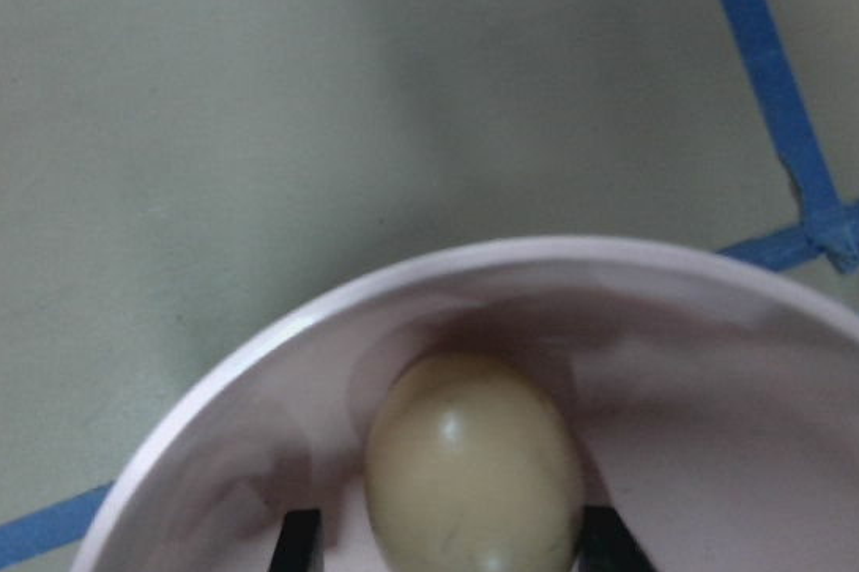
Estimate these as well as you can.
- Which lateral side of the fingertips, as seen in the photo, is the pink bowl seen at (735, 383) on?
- right
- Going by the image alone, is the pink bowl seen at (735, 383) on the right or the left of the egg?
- right
